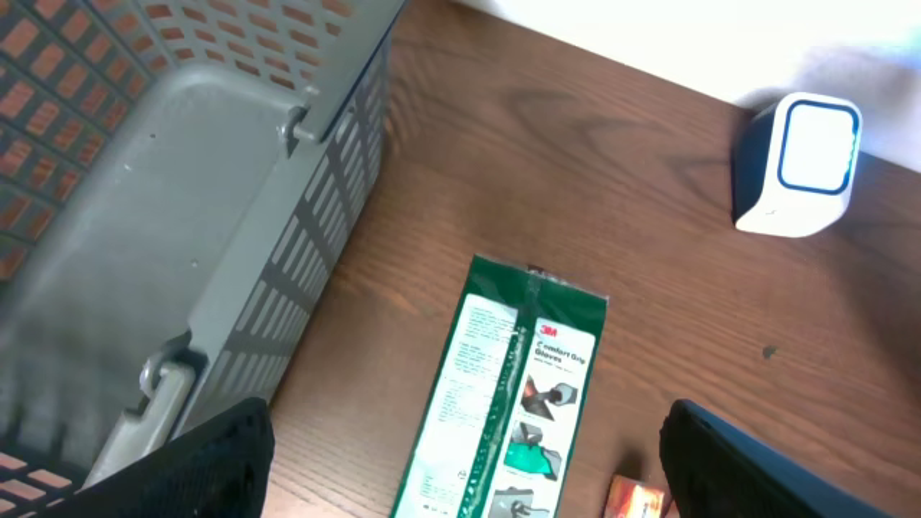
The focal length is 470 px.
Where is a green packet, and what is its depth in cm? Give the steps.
Location: (487, 466)
Edge pixels: (435, 384), (577, 429)
Size in the image = √((577 - 435)² + (429 - 384)²) = 149 px
Physical size ≈ 13.5 cm
Depth = focal length × physical size / size in the image = 470 × 13.5 / 149 = 42.6 cm
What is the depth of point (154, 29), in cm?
40.1
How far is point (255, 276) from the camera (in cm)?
17.6
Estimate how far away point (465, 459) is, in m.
0.402
